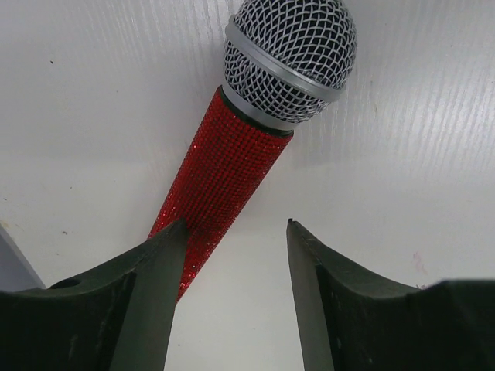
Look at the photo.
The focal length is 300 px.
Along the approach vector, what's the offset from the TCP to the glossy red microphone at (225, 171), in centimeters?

1.0 cm

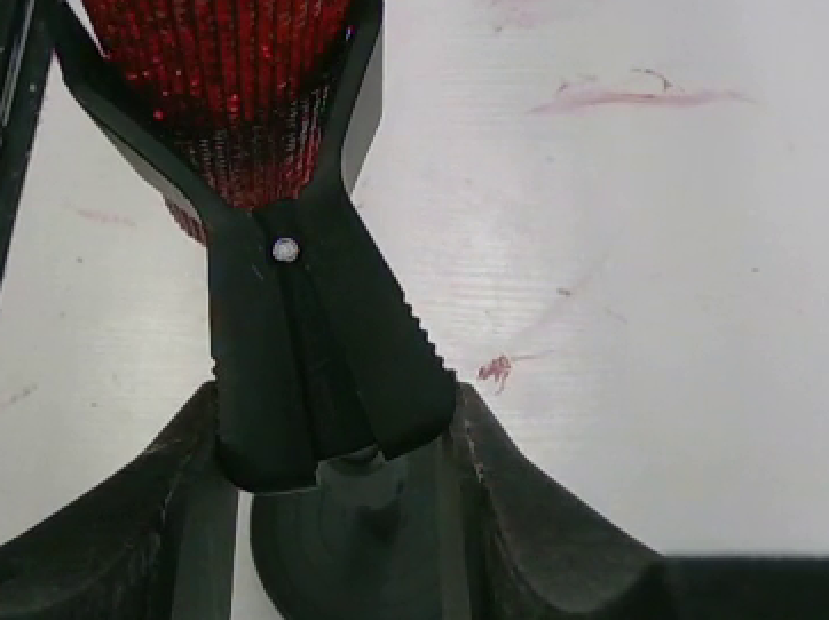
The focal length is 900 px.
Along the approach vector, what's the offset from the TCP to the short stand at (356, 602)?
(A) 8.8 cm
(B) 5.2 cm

B

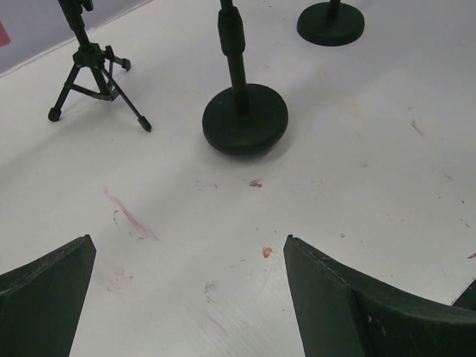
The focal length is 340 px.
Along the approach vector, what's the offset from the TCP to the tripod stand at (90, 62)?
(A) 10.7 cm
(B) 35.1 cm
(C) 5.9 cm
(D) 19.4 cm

B

